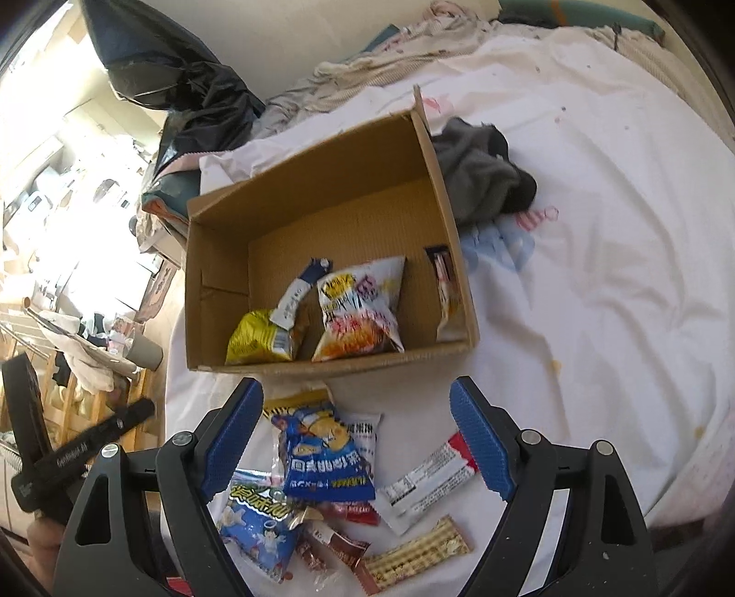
distance from camera to point 350,547 (inches)?
6.3
From the camera's point of view, which is nearer: point 218,416 or point 482,269?
point 218,416
What's the depth to point 347,364 (inches)?
7.8
Depth reading at point 493,302 (inches)?
9.3
Let me know the depth of point 212,391. Give it in inches.
13.5
